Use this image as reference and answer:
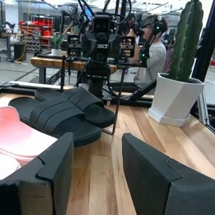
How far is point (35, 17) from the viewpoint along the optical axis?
5051 mm

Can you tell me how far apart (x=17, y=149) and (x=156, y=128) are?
44.3 centimetres

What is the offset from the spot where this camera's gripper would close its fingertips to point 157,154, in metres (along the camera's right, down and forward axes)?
(0.024, -0.001, -0.029)

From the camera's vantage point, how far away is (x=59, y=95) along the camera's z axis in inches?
20.11

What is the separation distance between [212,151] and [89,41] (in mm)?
436

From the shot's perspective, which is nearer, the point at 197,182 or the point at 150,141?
the point at 197,182

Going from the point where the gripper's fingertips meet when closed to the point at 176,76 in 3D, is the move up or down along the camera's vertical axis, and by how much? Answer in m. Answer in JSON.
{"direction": "up", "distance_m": 0.116}

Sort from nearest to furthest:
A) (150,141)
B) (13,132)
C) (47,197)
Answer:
(47,197) → (13,132) → (150,141)

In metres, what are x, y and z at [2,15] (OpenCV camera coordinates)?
(-2.849, -2.505, 4.908)

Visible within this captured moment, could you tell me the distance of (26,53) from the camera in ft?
18.546

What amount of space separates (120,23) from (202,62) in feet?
1.134

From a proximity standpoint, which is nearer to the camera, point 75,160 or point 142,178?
point 142,178

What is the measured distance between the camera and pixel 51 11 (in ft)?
16.737

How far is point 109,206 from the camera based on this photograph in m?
0.303

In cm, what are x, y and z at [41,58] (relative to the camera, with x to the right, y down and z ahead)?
(-63.1, -46.1, 176.9)

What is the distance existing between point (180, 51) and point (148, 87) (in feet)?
0.611

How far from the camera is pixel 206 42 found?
0.710 metres

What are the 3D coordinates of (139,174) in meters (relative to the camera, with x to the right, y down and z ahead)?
(0.013, 0.028, 0.082)

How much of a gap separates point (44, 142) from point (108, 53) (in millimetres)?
342

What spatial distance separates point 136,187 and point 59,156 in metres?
0.036

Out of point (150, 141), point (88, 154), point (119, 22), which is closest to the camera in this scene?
point (88, 154)

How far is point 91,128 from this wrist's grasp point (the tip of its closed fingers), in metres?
0.276

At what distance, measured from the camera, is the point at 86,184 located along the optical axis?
1.103 feet

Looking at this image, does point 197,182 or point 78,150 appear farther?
point 78,150

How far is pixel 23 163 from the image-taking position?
0.249 metres

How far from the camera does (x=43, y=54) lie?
6.553 ft

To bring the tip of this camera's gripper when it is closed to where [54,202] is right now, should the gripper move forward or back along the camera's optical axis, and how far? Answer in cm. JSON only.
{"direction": "back", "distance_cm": 5.2}
